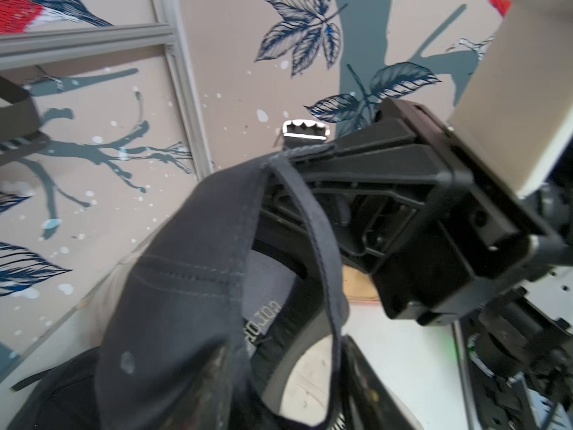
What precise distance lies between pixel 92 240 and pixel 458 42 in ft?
2.771

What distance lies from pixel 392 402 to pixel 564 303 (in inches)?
15.96

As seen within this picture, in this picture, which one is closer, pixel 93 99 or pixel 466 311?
pixel 466 311

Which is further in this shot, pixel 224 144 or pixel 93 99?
pixel 224 144

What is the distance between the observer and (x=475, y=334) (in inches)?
17.17

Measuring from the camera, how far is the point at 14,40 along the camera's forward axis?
333 mm

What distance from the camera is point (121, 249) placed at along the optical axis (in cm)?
61.5

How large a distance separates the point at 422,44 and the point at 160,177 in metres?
0.704

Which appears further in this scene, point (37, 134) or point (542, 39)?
point (37, 134)

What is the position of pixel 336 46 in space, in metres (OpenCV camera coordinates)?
(0.105, -0.335, 0.507)

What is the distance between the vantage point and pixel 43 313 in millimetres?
475

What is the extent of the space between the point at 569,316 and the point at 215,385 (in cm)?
43.9

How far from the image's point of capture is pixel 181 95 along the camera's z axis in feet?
2.210

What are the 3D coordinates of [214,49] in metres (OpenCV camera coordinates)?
(-0.181, -0.388, 0.592)

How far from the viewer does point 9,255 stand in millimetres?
419

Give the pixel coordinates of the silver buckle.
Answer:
[306,131]

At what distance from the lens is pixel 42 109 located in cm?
42.2

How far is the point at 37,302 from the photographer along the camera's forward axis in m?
0.465
